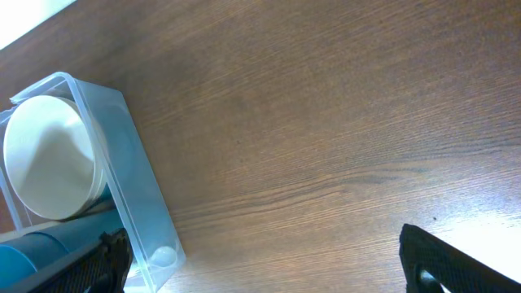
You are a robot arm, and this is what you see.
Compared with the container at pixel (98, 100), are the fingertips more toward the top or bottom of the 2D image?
The fingertips are nearer the bottom of the 2D image than the container at pixel (98, 100).

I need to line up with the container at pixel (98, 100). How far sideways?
8.6 inches to the left, roughly.

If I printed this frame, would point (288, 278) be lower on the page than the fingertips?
Yes.

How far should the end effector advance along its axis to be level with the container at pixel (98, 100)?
Approx. 11.0 inches.

